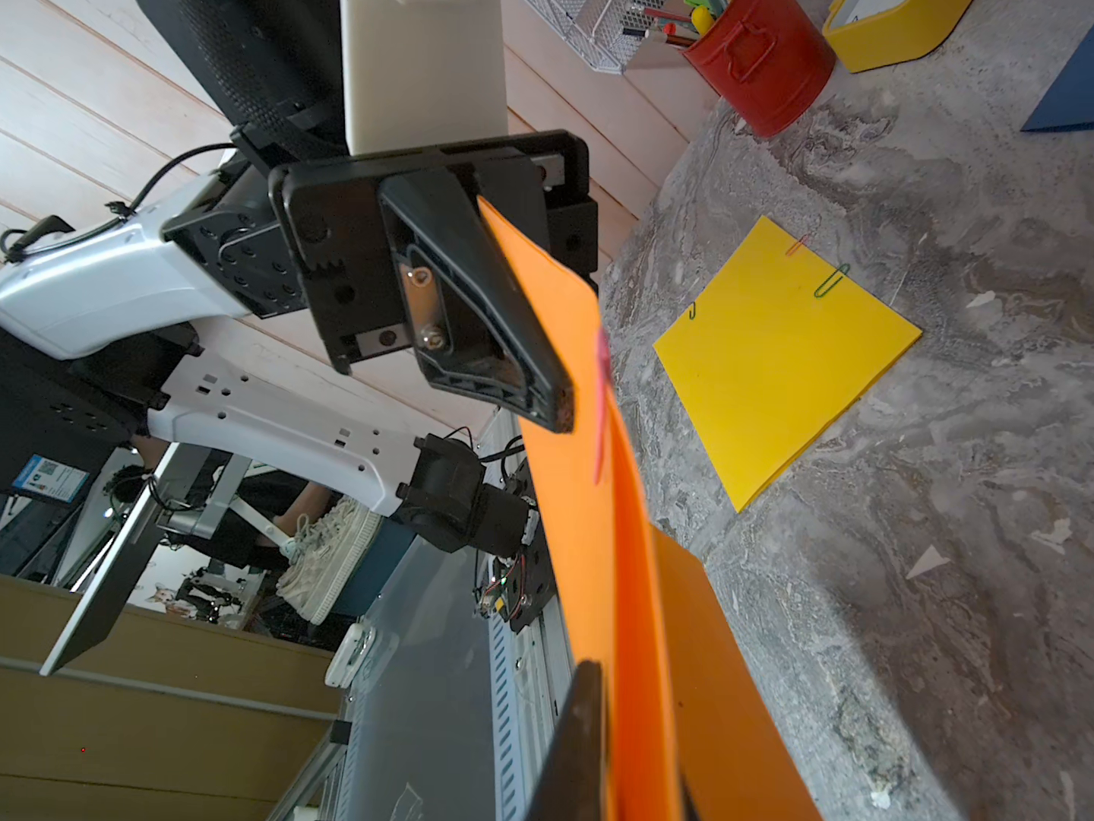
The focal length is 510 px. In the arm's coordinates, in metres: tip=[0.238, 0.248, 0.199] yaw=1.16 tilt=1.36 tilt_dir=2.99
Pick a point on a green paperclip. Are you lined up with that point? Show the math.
Green paperclip: pixel (833, 282)
Going straight down, the gripper lands at: (1025, 808)
Error right in the image ≈ 0.021 m (measured in the arm's xy plane; from this camera angle, the point appears left of the landing spot)
Error up in the image ≈ 0.277 m
Image right, in the arm's axes = (cos(yaw), sin(yaw)) = (cos(1.16), sin(1.16)) = (0.399, 0.917)
Image up, in the arm's axes = (-sin(yaw), cos(yaw)) = (-0.917, 0.399)
Move = error right · image right + error up · image up = 0.021 · (0.399, 0.917) + 0.277 · (-0.917, 0.399) = (-0.246, 0.130) m
New position = tip + move = (0.238, 0.248) + (-0.246, 0.130) = (-0.008, 0.378) m
Distance to move = √((-0.246)² + 0.130²) = 0.278 m
Lined up (within 0.02 m)? 0.278 ≥ 0.02, so no
